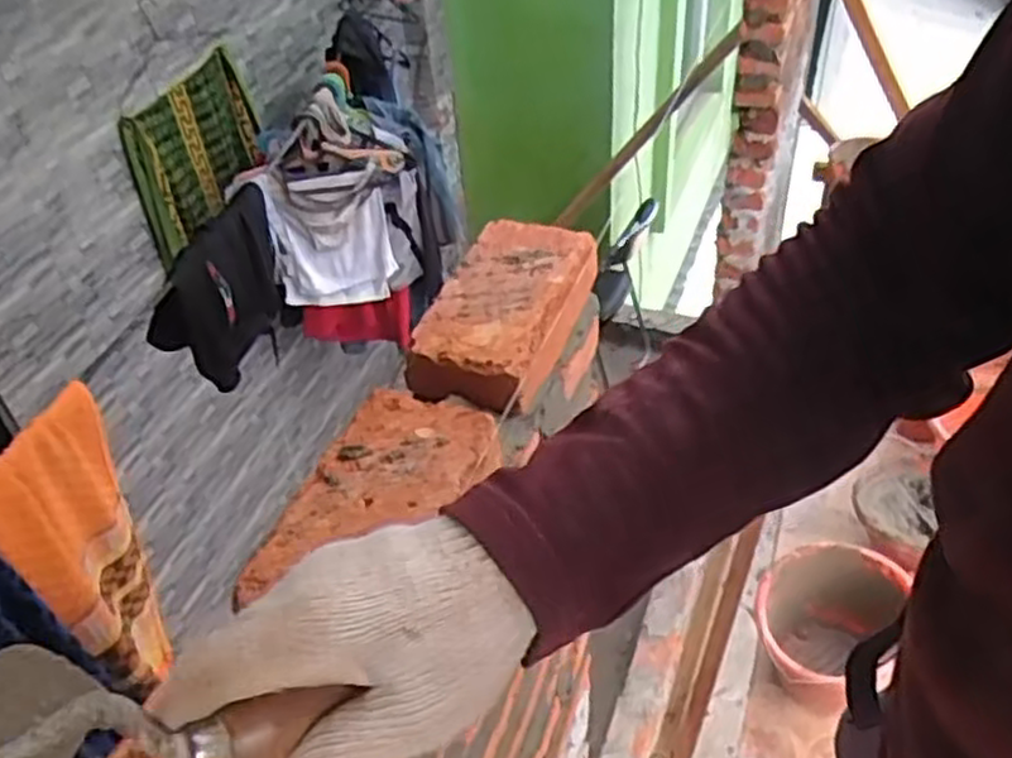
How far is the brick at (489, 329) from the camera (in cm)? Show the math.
Edge pixels: (545, 225), (436, 401)
Actual size ≈ 17.1 cm
Apparent size = √((545 − 436)² + (401 − 225)²) = 207 px
Focal length ≈ 900 px
Distance from the camera = focal length × actual size ÷ apparent size = 900 × 17.1 ÷ 207 = 74.3 cm
